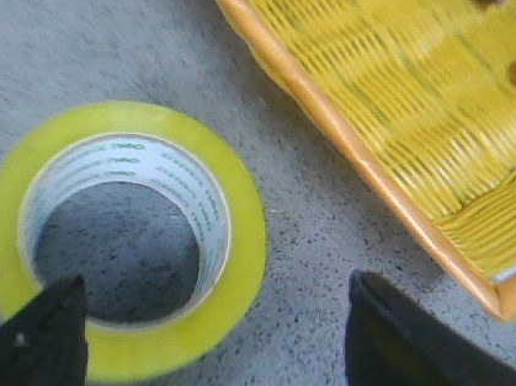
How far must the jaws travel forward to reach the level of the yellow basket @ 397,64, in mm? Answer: 240
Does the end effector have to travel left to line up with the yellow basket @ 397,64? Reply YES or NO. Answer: NO
